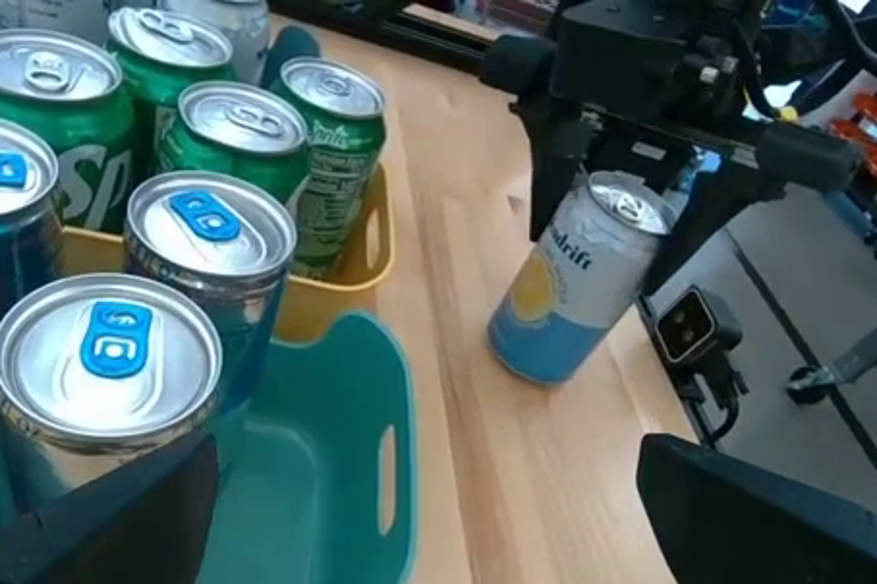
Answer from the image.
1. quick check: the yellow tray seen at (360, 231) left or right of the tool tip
Left
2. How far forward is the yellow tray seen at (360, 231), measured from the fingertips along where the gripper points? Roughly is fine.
Roughly 0.29 meters
